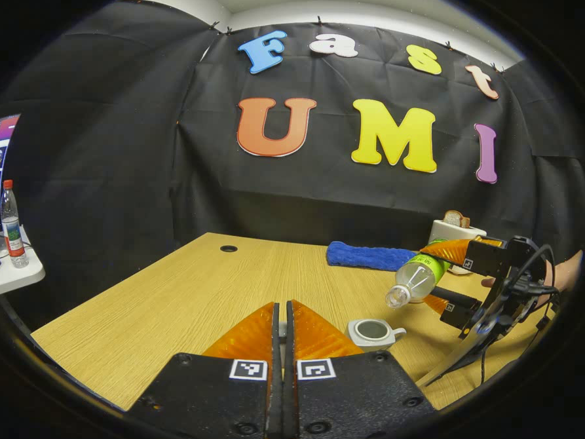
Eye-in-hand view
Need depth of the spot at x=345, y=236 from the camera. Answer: 72.6 cm.
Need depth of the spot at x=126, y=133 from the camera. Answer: 50.2 cm.
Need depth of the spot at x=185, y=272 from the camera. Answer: 40.7 cm.
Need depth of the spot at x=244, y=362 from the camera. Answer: 6.6 cm.
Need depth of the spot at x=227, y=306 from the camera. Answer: 31.3 cm.
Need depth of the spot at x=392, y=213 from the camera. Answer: 68.4 cm.
